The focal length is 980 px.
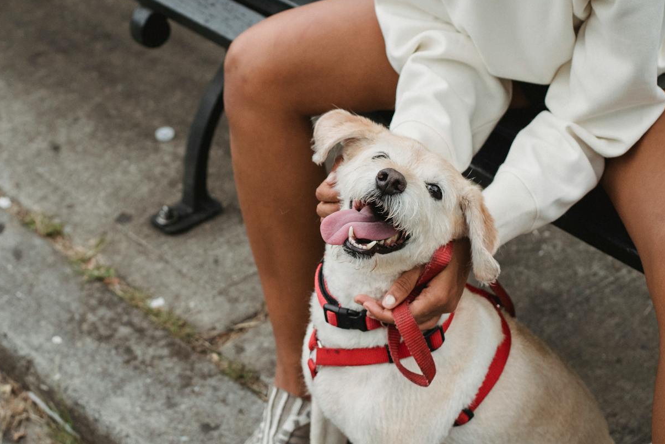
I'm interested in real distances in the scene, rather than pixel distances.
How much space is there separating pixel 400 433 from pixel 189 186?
1316mm

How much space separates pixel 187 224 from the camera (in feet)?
9.50

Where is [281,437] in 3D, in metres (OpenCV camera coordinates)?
(-0.11, 0.48, 2.21)

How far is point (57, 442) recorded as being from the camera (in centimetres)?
240

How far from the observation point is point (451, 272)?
1725mm

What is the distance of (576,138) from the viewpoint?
1823 millimetres

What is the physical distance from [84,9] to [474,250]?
2691 millimetres

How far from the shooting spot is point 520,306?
2690mm

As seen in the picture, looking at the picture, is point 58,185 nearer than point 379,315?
No

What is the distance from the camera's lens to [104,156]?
3.17 meters

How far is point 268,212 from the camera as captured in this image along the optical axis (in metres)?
2.10

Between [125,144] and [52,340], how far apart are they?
0.90 metres

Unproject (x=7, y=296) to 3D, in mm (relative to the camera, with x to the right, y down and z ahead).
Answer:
(-882, 202, 2648)

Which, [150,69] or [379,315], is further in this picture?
[150,69]

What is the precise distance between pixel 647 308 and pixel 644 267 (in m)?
0.98

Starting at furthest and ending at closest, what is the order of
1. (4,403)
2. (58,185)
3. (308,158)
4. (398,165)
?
(58,185)
(4,403)
(308,158)
(398,165)

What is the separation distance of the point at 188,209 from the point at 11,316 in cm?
61

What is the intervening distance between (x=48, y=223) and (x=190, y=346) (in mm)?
665

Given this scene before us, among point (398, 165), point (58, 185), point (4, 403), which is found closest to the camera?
point (398, 165)

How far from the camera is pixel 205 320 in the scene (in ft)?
8.62

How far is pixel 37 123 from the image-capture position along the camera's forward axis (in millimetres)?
3288

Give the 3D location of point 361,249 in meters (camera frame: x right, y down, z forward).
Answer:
(0.05, 0.04, 1.63)
